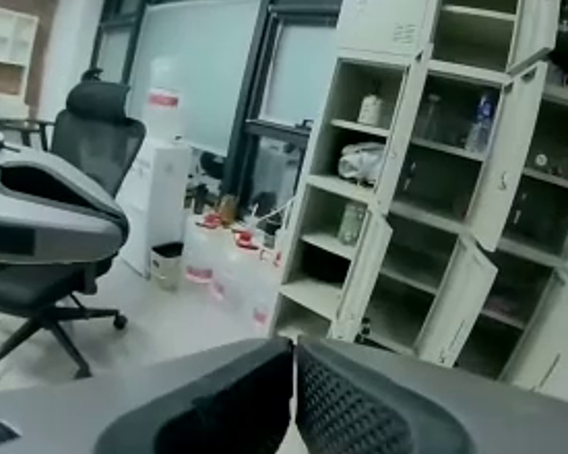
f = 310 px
measured depth of the lockers @ (453,168): 3.8 feet
